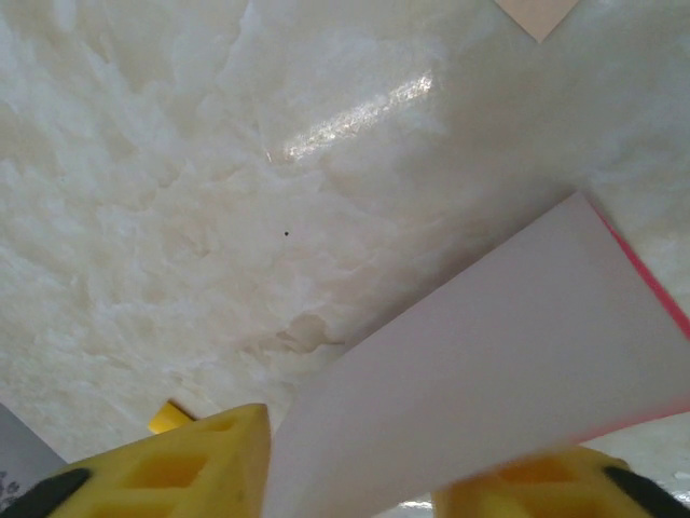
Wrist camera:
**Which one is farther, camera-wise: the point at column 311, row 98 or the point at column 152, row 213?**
The point at column 152, row 213.

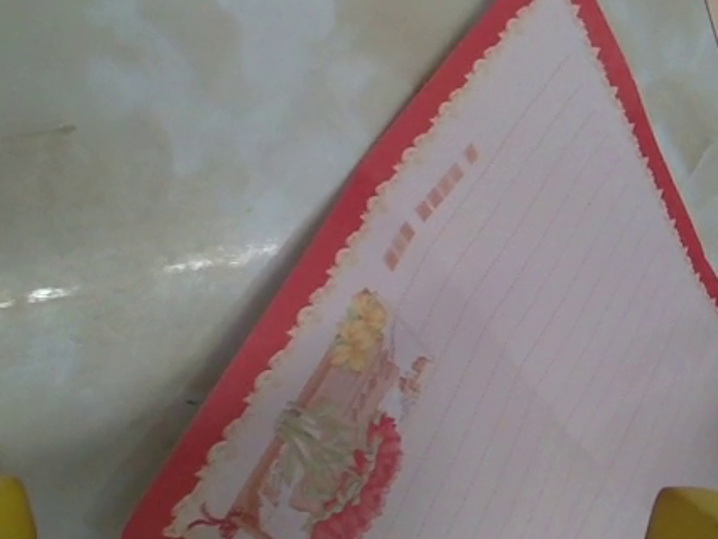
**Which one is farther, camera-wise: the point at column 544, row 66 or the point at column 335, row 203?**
The point at column 544, row 66.

